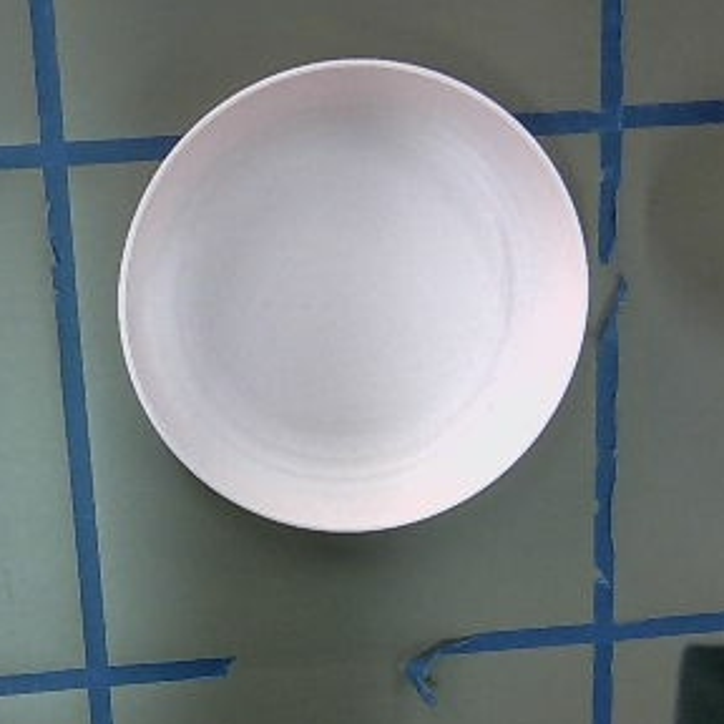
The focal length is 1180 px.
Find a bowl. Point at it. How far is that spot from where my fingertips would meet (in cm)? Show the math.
Where the fingertips would meet: pixel (321, 678), depth ≈ 15.9 cm
Bowl: pixel (358, 282), depth ≈ 51.0 cm
Forward = object depth - fingertip depth = 51.0 - 15.9 = 35.1 cm
Right of the fingertips ≈ 4.1 cm
Down from the fingertips ≈ -8.6 cm
Straight-line distance = sqrt(forward^2 + right^2 + down^2) = sqrt(35.1^2 + 4.1^2 + (-8.6)^2) = 36.4 cm
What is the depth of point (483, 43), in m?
0.498
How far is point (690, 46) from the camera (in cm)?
50.6
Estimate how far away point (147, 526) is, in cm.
52.9
